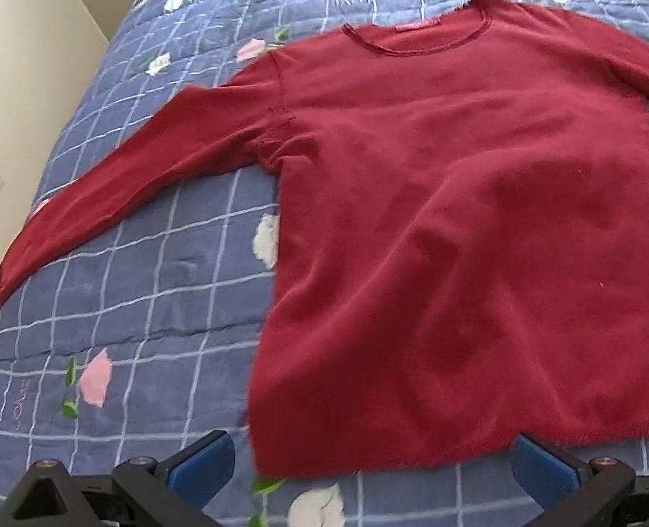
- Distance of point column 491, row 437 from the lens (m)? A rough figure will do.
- Close to 0.24 m.
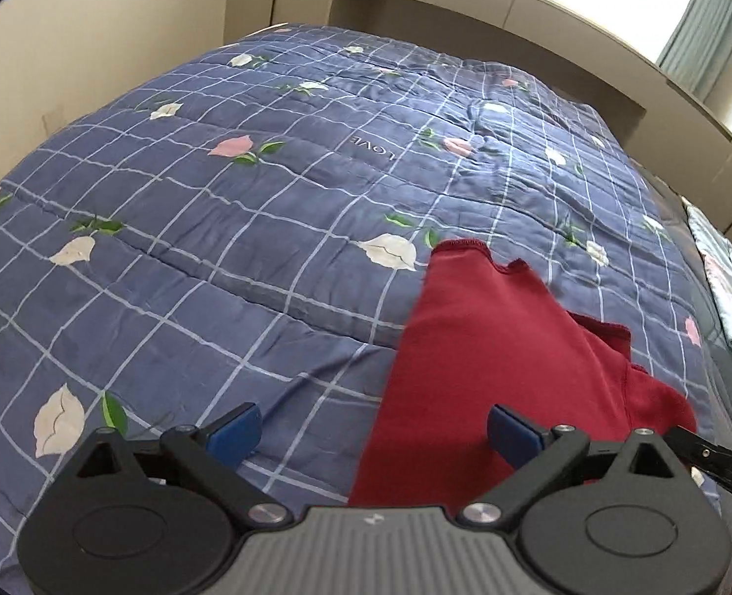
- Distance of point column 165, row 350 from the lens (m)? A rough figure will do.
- Close to 0.22 m.
